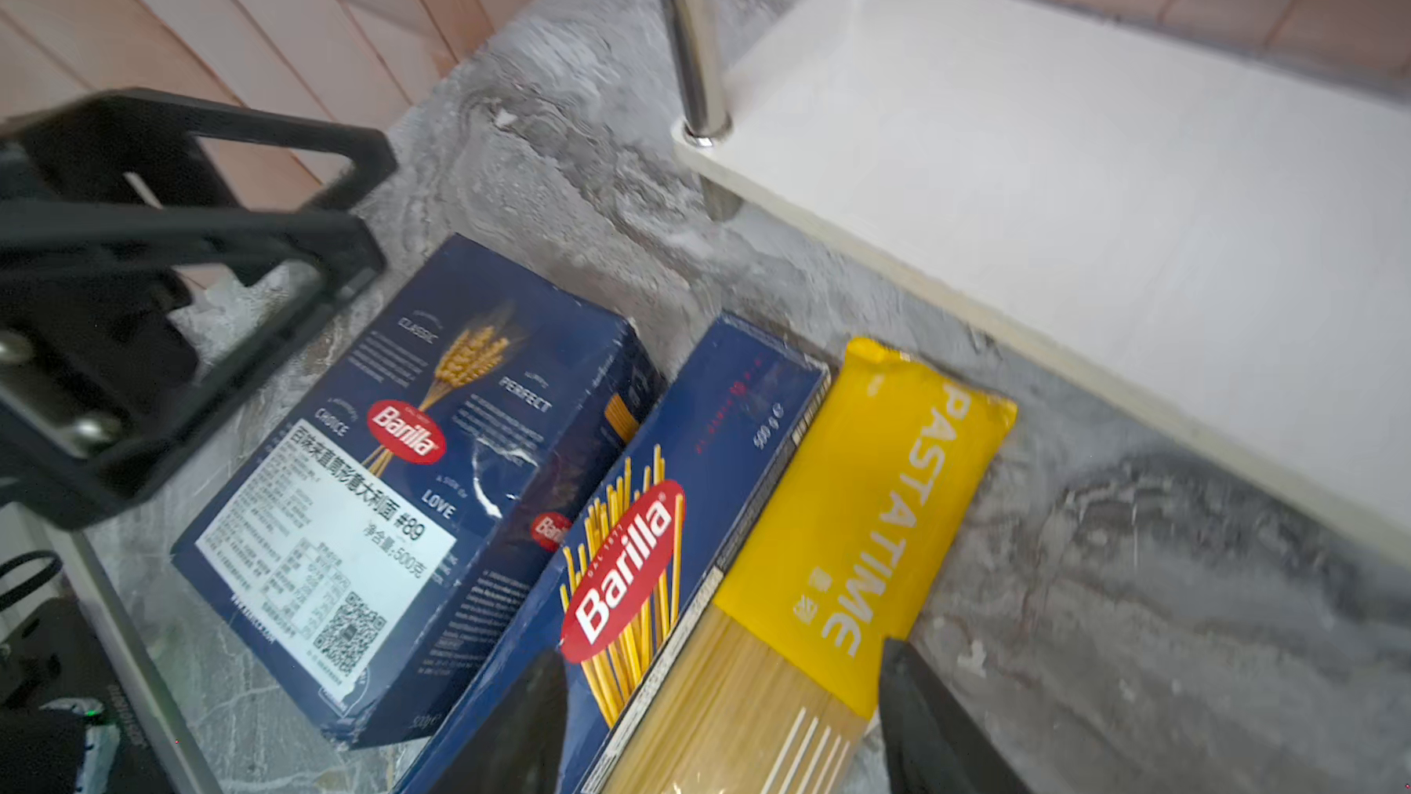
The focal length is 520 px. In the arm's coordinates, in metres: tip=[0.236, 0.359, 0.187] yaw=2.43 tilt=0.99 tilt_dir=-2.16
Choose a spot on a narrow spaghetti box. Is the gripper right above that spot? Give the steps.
Narrow spaghetti box: pixel (651, 533)
Where the gripper would land: (774, 680)
Offset right in the image ≈ -0.052 m
Offset up in the image ≈ 0.056 m
Image right, in the arm's axes = (cos(yaw), sin(yaw)) = (cos(2.43), sin(2.43)) = (-0.757, 0.653)
Image up, in the arm's axes = (-sin(yaw), cos(yaw)) = (-0.653, -0.757)
Move = offset right × image right + offset up × image up = -0.052 × (-0.757, 0.653) + 0.056 × (-0.653, -0.757) = (0.003, -0.076) m
Goal = tip + move = (0.236, 0.359) + (0.003, -0.076) = (0.239, 0.283) m
Distance to move = √(0.003² + (-0.076)²) = 0.076 m
Lined up (within 0.02 m)? 0.076 ≥ 0.02, so no
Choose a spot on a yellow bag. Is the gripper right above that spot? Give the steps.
Yellow bag: pixel (863, 500)
Where the gripper would land: (774, 680)
Offset right in the image ≈ 0.045 m
Offset up in the image ≈ 0.068 m
Image right, in the arm's axes = (cos(yaw), sin(yaw)) = (cos(2.43), sin(2.43)) = (-0.757, 0.653)
Image up, in the arm's axes = (-sin(yaw), cos(yaw)) = (-0.653, -0.757)
Move = offset right × image right + offset up × image up = 0.045 × (-0.757, 0.653) + 0.068 × (-0.653, -0.757) = (-0.078, -0.022) m
Goal = tip + move = (0.236, 0.359) + (-0.078, -0.022) = (0.158, 0.337) m
Distance to move = √((-0.078)² + (-0.022)²) = 0.081 m
Lined up (within 0.02 m)? 0.081 ≥ 0.02, so no
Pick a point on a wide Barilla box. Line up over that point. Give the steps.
Wide Barilla box: pixel (408, 484)
Where the gripper would land: (774, 680)
Offset right in the image ≈ -0.152 m
Offset up in the image ≈ 0.072 m
Image right, in the arm's axes = (cos(yaw), sin(yaw)) = (cos(2.43), sin(2.43)) = (-0.757, 0.653)
Image up, in the arm's axes = (-sin(yaw), cos(yaw)) = (-0.653, -0.757)
Move = offset right × image right + offset up × image up = -0.152 × (-0.757, 0.653) + 0.072 × (-0.653, -0.757) = (0.068, -0.154) m
Goal = tip + move = (0.236, 0.359) + (0.068, -0.154) = (0.304, 0.205) m
Distance to move = √(0.068² + (-0.154)²) = 0.168 m
Lined up already (within 0.02 m)? 0.168 ≥ 0.02, so no
